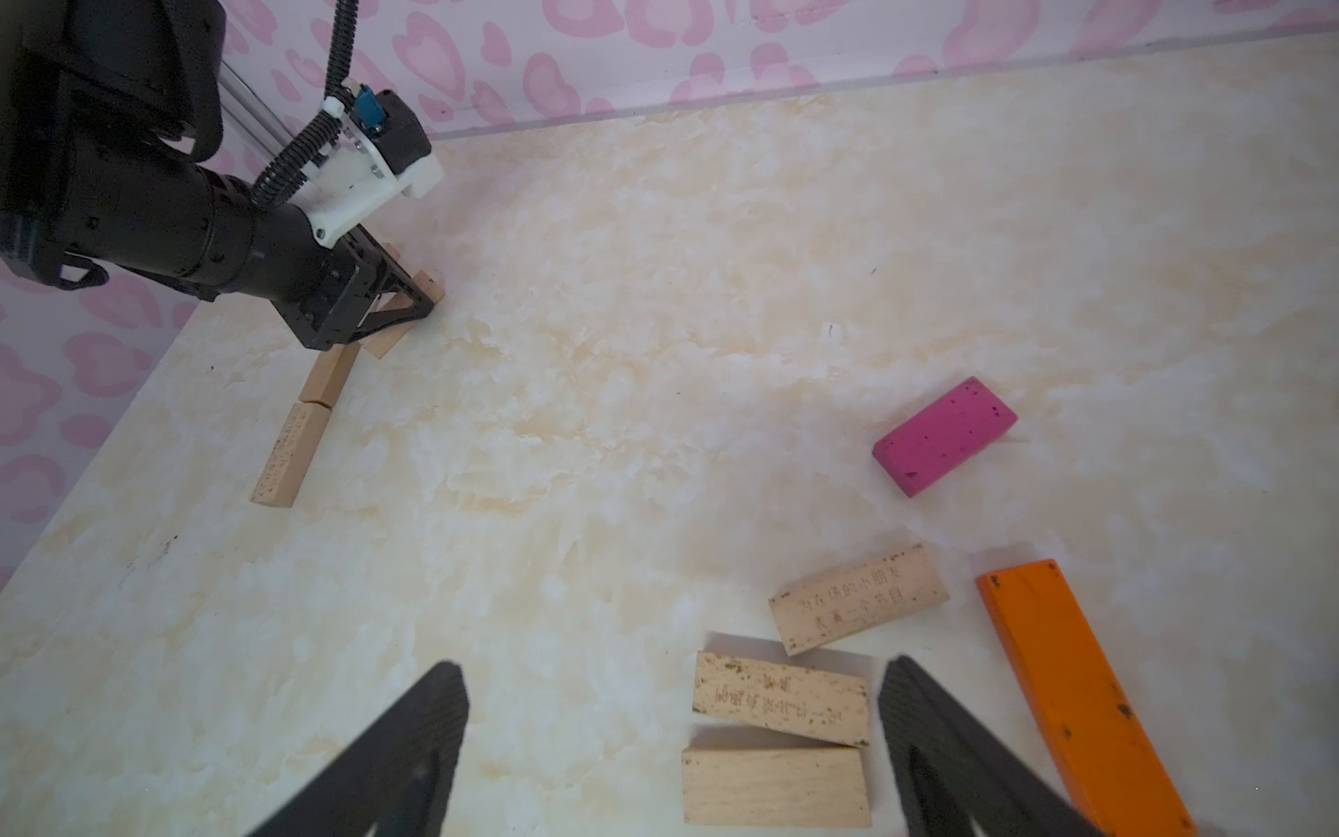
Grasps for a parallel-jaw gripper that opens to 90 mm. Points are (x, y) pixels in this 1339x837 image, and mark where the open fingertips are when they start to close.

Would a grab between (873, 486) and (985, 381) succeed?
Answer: Yes

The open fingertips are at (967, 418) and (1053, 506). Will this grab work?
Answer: No

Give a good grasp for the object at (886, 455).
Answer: [[904, 403], [979, 485]]

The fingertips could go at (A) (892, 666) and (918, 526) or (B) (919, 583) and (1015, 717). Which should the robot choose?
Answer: A

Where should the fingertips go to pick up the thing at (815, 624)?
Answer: [[831, 552], [878, 658]]

